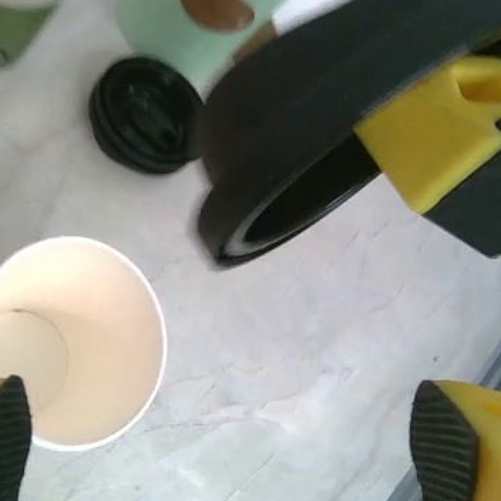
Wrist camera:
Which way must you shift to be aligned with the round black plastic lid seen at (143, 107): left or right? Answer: Left, judging by the image.
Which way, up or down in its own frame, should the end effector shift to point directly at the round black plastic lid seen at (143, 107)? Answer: You'd move down.
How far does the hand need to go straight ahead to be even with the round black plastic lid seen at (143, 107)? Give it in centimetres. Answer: 33 cm forward.
